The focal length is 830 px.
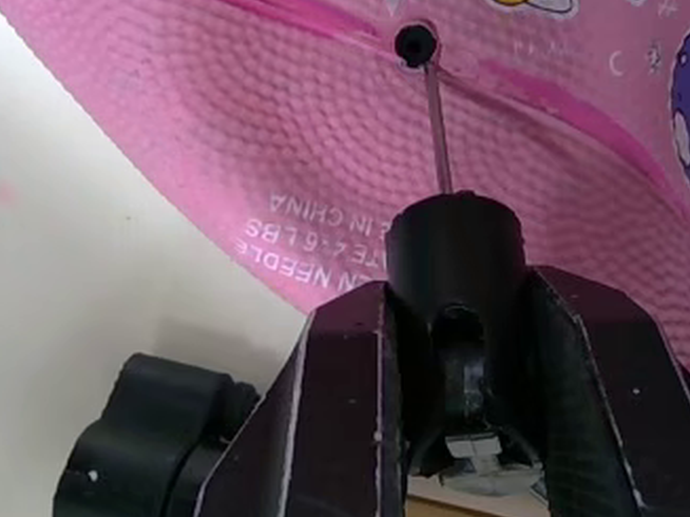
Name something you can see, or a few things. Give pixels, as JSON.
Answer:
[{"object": "needle", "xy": [437, 129]}]

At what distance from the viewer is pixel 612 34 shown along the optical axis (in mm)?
104

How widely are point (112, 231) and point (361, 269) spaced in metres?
0.105

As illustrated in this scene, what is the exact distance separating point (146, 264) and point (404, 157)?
0.348 feet

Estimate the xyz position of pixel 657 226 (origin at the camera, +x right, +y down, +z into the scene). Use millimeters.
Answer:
(40, -4, 106)

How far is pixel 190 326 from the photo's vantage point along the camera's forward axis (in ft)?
0.664

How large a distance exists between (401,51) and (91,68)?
44 mm

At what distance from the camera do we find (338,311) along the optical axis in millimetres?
91

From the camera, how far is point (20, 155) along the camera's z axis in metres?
0.213

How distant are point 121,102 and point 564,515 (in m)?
0.082

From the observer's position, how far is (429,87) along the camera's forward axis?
0.375ft

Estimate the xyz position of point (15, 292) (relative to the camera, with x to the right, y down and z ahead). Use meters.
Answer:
(-0.083, 0.009, 0.213)

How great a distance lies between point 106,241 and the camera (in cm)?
20.8

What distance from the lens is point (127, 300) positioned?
0.206 m

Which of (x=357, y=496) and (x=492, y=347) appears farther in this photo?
(x=492, y=347)

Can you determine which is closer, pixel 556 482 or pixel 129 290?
pixel 556 482

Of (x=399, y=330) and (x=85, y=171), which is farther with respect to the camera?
(x=85, y=171)

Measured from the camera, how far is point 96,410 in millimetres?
207
